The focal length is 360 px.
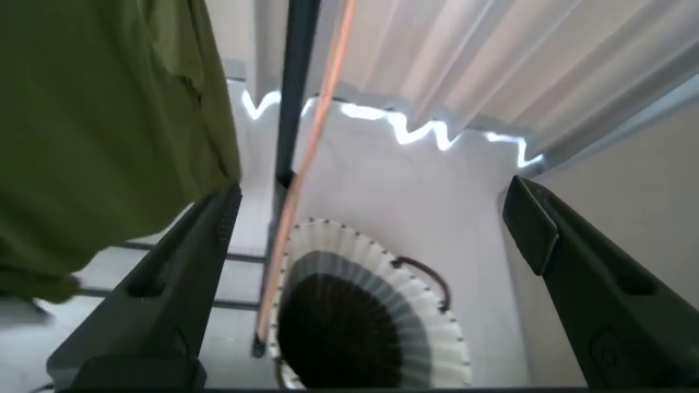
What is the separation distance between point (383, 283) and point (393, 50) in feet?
2.496

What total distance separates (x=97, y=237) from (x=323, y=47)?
2.768ft

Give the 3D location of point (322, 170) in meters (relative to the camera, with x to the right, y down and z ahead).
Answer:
(-0.080, -0.094, 1.303)

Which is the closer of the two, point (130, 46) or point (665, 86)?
point (130, 46)

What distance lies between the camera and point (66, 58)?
1.150 ft

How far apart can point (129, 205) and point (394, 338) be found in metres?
0.728

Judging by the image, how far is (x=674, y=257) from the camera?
821 mm

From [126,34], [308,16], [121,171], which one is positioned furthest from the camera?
[121,171]

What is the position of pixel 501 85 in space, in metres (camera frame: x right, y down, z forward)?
(0.524, -0.369, 1.163)

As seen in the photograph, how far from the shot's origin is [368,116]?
144.6cm

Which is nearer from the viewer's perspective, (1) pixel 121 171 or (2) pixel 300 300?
(1) pixel 121 171

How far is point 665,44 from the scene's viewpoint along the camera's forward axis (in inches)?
40.41

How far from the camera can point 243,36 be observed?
1.170 meters

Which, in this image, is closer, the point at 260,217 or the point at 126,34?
the point at 126,34

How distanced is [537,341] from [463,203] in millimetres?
541

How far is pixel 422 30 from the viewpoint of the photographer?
1.079 meters

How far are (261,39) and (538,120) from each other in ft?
3.720

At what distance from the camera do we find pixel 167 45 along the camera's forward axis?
410mm

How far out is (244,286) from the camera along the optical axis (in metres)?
1.082

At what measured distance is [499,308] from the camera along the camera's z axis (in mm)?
1241

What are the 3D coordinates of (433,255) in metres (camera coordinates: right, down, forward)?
(0.319, 0.215, 1.268)

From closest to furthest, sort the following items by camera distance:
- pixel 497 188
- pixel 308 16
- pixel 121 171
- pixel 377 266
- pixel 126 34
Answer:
pixel 308 16, pixel 126 34, pixel 121 171, pixel 377 266, pixel 497 188

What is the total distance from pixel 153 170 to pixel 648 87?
4.749 ft
